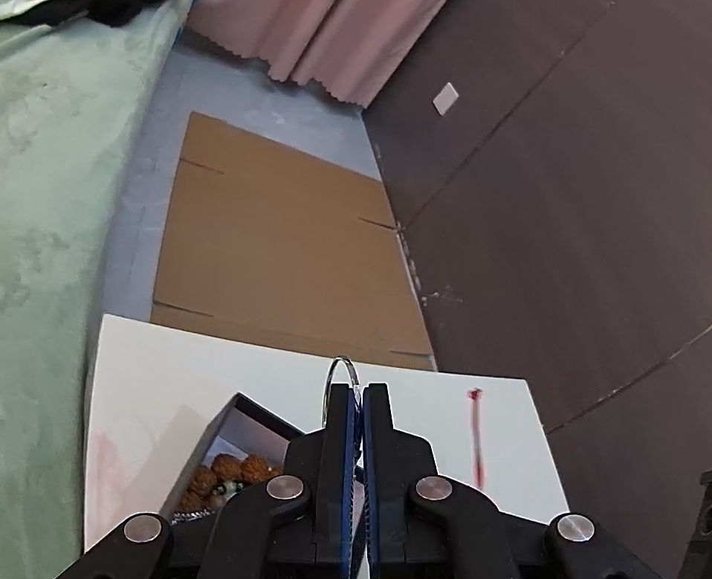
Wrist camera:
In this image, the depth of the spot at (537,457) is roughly 16 inches.
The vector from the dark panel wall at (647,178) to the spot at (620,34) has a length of 15 inches.
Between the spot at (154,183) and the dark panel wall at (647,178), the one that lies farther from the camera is the spot at (154,183).
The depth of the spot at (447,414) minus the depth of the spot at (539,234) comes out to -20 inches.
